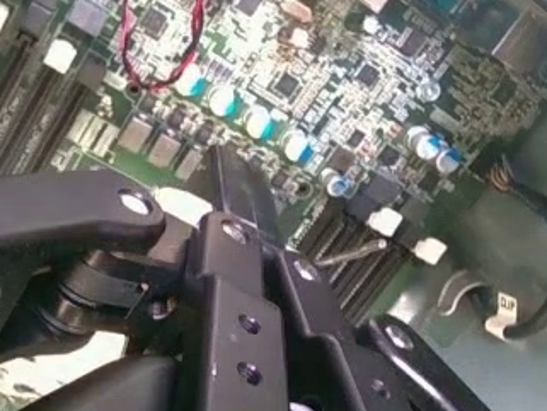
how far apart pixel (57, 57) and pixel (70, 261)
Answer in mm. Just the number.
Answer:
98
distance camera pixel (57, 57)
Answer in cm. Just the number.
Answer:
17.9
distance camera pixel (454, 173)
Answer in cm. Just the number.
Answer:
24.1
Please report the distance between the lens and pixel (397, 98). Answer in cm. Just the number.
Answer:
22.5
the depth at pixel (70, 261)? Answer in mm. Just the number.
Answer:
99
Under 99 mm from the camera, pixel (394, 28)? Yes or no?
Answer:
No.
